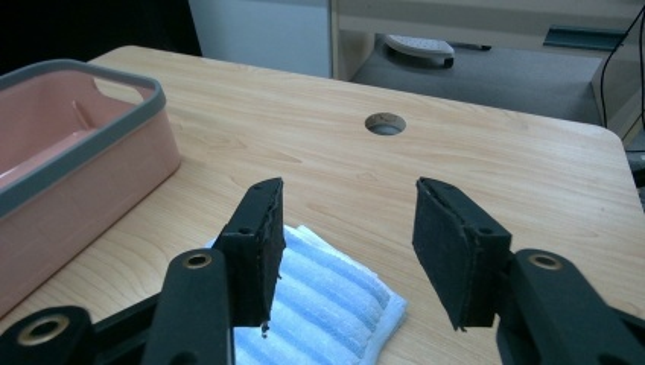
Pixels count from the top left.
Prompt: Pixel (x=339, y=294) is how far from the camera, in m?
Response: around 0.219 m

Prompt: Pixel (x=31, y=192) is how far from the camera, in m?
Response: around 0.226 m

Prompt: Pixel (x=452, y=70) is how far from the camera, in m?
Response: around 1.741 m

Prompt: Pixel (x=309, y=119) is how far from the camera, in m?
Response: around 0.418 m

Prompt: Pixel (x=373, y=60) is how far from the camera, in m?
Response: around 1.880 m

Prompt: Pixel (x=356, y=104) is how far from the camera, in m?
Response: around 0.439 m

